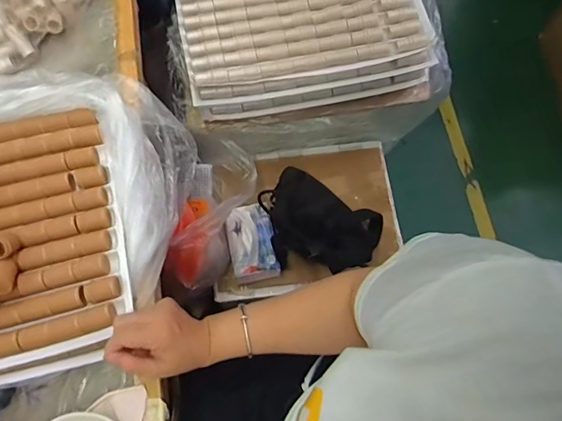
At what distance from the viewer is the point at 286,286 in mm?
890

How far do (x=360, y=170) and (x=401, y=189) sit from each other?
59.8cm

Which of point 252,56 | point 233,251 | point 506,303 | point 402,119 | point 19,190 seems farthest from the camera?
point 402,119

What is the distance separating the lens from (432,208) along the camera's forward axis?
57.22 inches

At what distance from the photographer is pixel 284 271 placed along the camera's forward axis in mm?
892

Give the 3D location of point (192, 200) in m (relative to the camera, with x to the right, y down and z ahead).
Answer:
(-0.173, -0.019, 0.829)

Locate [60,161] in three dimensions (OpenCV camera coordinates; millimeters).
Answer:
(-278, -62, 534)

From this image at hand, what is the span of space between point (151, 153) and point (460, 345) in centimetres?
44.0

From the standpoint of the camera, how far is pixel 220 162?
0.866m

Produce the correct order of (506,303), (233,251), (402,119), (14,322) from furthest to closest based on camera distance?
(402,119), (233,251), (14,322), (506,303)

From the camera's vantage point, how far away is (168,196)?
0.536 metres

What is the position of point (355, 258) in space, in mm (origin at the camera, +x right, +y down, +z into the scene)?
(151, 97, 856)

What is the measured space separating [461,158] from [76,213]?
3.782 feet

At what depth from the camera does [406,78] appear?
2.681 ft

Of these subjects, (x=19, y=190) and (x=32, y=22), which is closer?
(x=19, y=190)

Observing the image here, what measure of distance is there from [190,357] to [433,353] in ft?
0.996

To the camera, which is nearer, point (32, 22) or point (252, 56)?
point (32, 22)

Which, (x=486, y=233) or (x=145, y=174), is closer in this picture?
(x=145, y=174)

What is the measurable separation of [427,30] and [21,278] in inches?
29.27

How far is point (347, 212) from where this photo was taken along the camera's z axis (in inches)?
35.94

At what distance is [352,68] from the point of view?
76.9 centimetres

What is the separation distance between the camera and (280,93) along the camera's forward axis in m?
0.776

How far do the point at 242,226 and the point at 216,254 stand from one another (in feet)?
0.280
